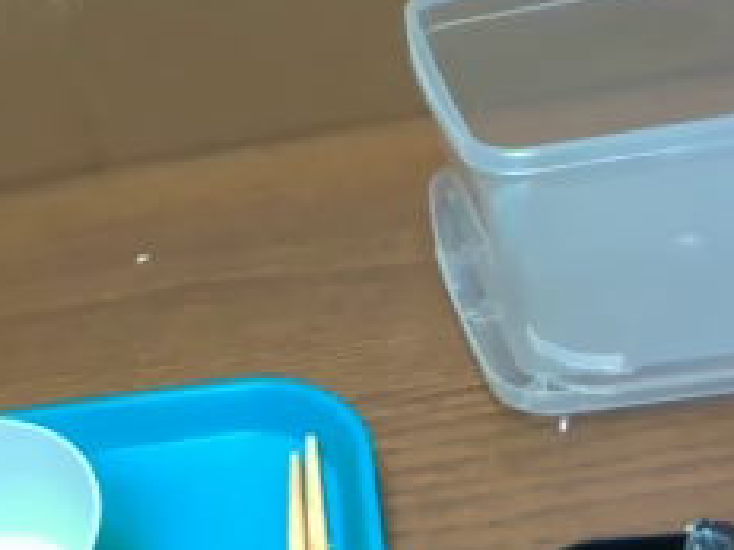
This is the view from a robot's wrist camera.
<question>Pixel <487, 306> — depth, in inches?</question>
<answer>17.6 in</answer>
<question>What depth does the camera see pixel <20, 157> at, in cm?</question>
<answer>62.8 cm</answer>
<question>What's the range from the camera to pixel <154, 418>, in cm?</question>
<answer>39.8 cm</answer>
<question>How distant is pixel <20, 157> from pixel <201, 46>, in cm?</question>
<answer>14.0 cm</answer>
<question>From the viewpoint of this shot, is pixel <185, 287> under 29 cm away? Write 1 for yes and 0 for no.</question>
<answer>0</answer>
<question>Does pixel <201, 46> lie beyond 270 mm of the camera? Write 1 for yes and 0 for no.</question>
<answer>1</answer>
